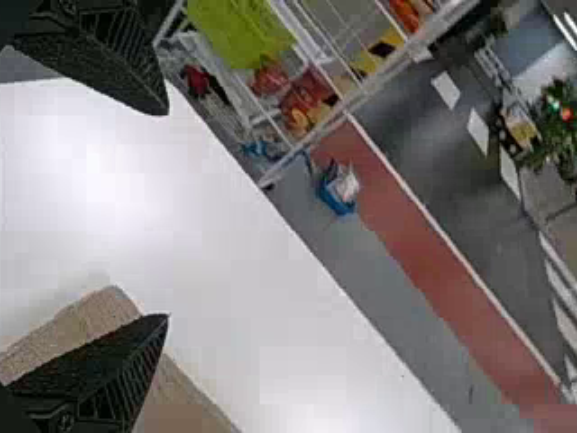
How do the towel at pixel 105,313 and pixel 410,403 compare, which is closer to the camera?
the towel at pixel 105,313
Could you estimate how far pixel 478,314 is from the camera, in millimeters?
2735 mm
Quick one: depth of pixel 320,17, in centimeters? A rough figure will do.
195 cm
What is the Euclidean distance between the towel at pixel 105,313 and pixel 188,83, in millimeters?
1495 mm
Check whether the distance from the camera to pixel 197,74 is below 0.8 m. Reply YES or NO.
NO
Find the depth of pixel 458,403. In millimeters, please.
1983 mm
